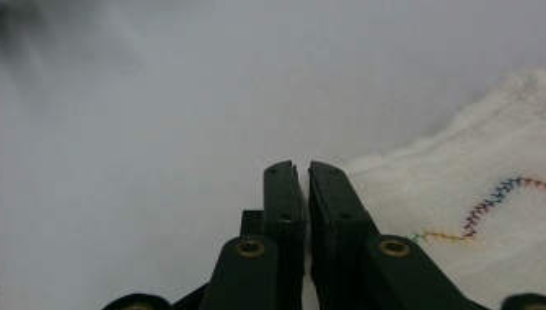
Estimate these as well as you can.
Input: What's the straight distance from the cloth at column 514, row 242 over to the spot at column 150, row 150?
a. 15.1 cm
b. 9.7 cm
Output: a. 15.1 cm
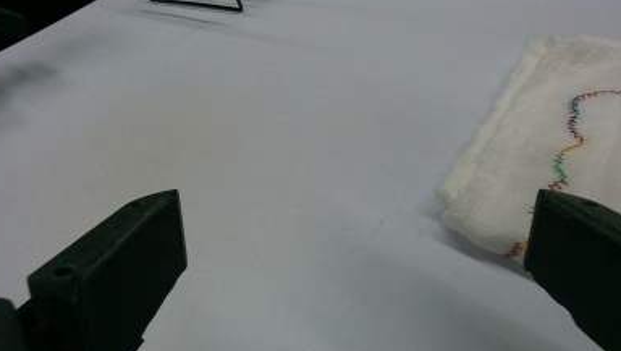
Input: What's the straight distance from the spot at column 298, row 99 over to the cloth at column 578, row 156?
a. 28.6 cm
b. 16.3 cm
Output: b. 16.3 cm
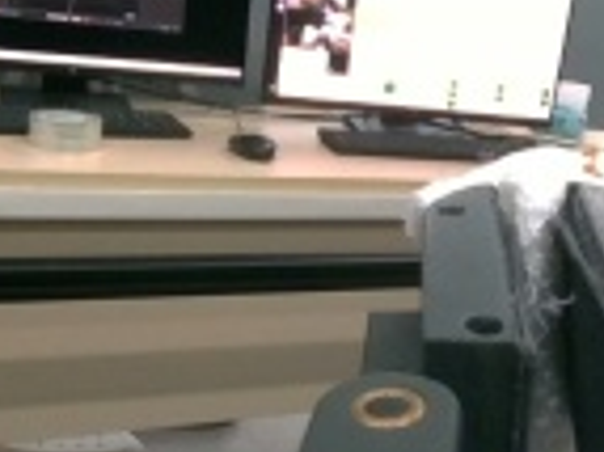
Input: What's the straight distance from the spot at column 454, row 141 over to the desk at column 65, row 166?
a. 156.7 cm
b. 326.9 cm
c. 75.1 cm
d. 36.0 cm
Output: c. 75.1 cm
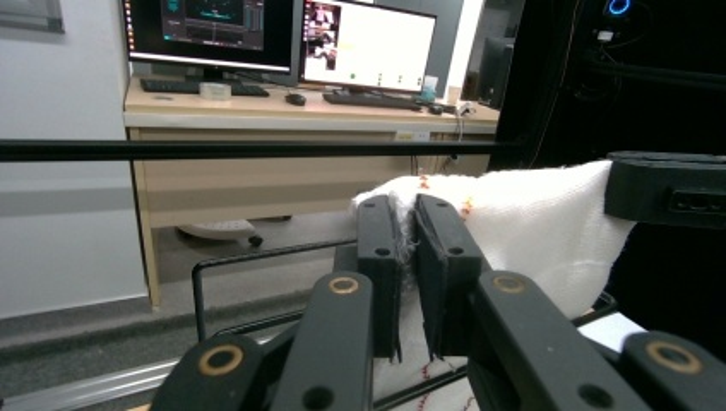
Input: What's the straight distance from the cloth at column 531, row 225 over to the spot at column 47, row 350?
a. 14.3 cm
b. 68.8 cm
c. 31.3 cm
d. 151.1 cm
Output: d. 151.1 cm
